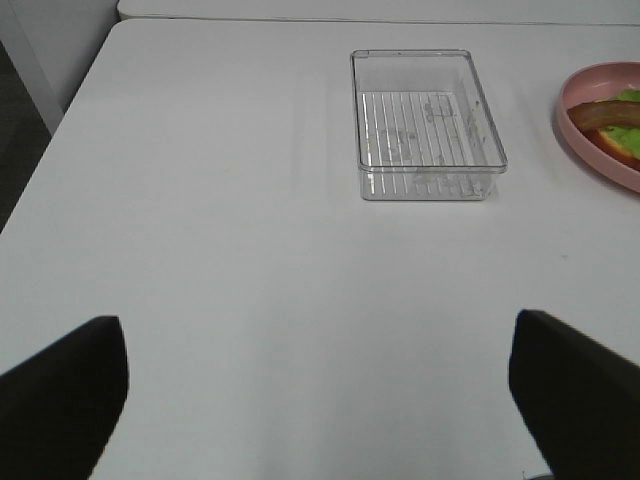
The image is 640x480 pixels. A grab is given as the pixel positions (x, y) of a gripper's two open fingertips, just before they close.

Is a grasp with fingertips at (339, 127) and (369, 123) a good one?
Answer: Yes

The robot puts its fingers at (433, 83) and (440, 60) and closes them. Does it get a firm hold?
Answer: Yes

